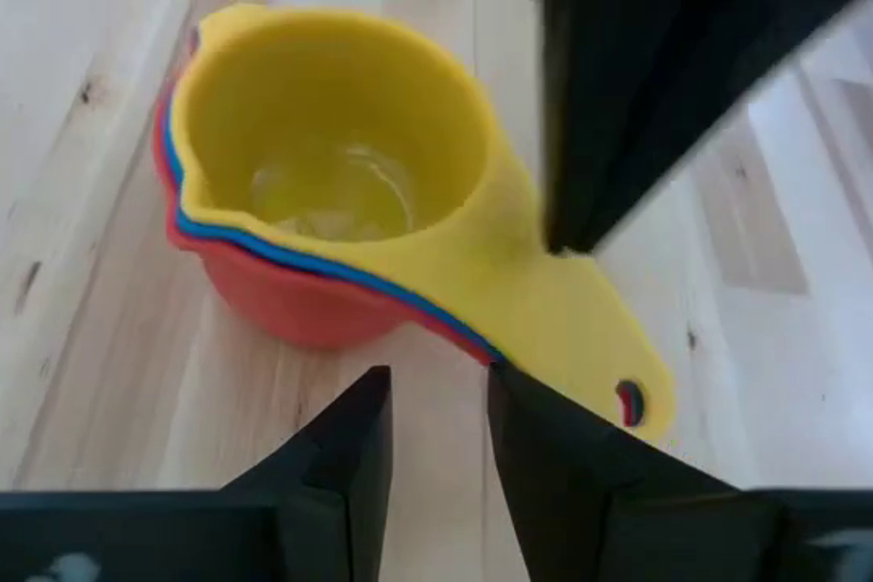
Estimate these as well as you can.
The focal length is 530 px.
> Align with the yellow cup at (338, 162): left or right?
left
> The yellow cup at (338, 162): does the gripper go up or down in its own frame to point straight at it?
up
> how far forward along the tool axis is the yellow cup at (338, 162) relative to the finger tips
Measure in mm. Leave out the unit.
62
